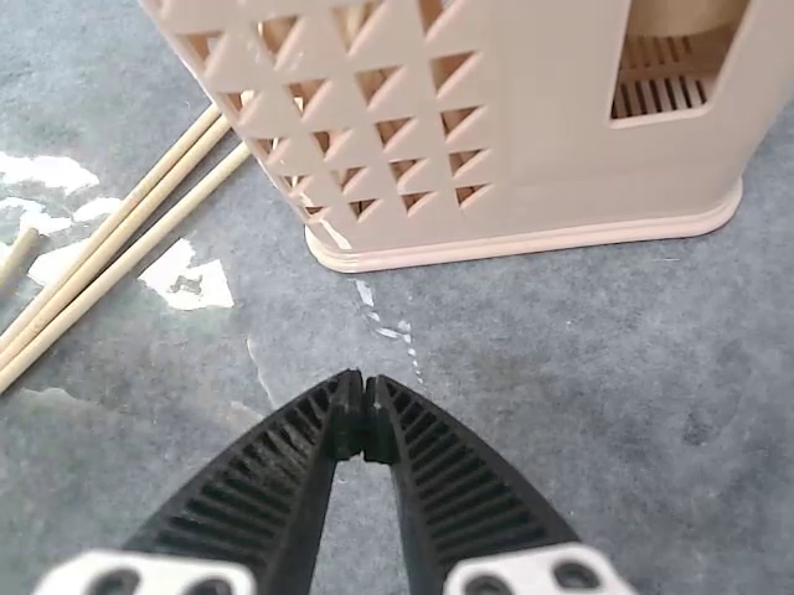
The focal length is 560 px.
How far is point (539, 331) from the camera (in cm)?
17.7
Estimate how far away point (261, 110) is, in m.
0.126
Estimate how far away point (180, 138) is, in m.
0.236
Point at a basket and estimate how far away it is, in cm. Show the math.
Pixel: (522, 150)
Endpoints: (241, 136), (763, 136)
Apparent span = 763 - 241 = 522 px
Physical span ≈ 13.0 cm
Distance = focal length · physical span / apparent span = 560 · 13.0 / 522 = 13.9 cm
